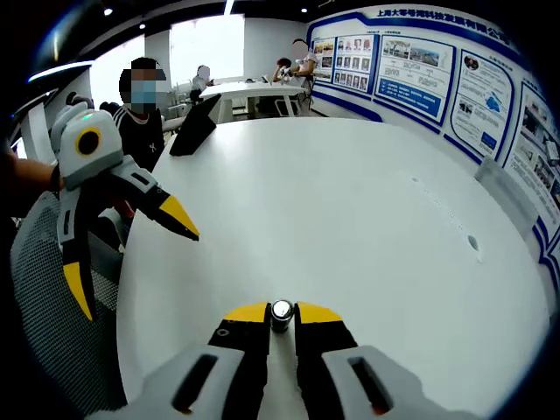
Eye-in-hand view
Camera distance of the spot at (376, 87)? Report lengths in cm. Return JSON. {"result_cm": 190}
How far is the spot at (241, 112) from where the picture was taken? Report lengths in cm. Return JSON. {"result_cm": 348}
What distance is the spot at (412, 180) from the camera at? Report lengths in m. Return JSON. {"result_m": 0.36}
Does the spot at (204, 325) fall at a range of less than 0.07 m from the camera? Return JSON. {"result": false}
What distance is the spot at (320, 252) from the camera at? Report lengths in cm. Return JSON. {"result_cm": 22}
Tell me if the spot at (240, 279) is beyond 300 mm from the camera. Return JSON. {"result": false}
